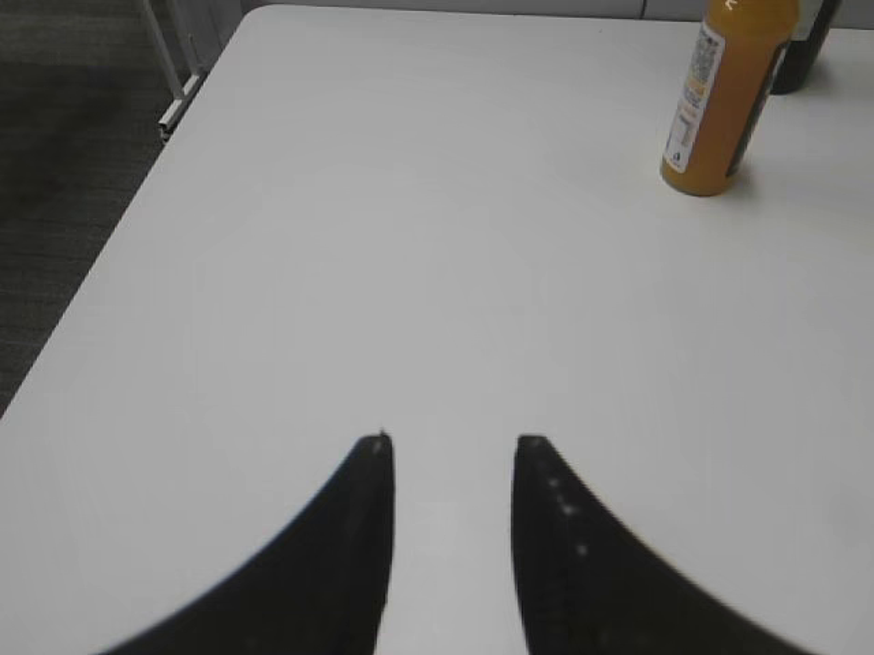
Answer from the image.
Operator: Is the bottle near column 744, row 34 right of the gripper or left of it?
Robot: Right, that's it.
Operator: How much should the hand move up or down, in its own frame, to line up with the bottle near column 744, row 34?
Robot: It's 0.085 metres up.
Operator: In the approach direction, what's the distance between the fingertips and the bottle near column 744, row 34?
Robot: 0.337 metres along the approach axis.
